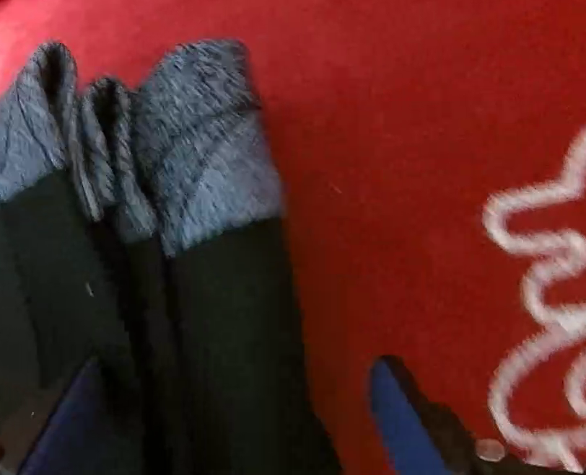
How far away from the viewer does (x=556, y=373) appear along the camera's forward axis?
0.392 feet

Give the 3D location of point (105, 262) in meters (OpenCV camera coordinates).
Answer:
(-0.052, 0.007, 0.115)

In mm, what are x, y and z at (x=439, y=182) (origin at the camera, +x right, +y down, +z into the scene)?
(47, -17, 138)

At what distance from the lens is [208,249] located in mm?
116

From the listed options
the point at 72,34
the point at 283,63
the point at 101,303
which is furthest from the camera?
the point at 72,34

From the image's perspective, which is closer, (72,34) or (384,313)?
(384,313)

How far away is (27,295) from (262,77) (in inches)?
4.64

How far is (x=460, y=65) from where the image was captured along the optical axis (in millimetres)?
133

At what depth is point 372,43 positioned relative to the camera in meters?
0.15

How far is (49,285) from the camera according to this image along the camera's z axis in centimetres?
12.3

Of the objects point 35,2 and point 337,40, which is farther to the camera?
point 35,2

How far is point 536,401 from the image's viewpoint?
4.80 inches

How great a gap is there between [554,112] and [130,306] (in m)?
0.14

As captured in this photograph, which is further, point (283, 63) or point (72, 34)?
point (72, 34)

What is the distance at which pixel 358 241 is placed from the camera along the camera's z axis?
0.15m

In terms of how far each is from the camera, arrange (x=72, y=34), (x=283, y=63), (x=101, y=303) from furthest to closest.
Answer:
(x=72, y=34) → (x=283, y=63) → (x=101, y=303)

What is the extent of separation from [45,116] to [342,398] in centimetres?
13.4

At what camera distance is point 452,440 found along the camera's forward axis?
3.15 inches

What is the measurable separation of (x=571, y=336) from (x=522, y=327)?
0.68 inches

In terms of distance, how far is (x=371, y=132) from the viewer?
0.15 metres

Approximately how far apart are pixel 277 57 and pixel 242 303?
0.10m

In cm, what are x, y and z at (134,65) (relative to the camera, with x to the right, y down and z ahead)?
(-7.7, -8.7, 20.3)

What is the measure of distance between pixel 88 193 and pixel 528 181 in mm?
132
